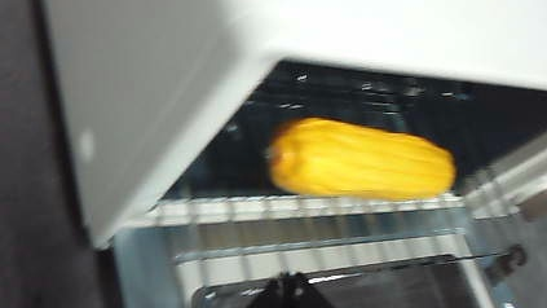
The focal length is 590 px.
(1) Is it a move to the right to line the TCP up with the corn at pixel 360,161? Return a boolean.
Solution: true
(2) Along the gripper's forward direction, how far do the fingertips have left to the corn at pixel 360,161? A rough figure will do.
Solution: 16 centimetres
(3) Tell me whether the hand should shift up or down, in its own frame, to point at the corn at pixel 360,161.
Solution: down
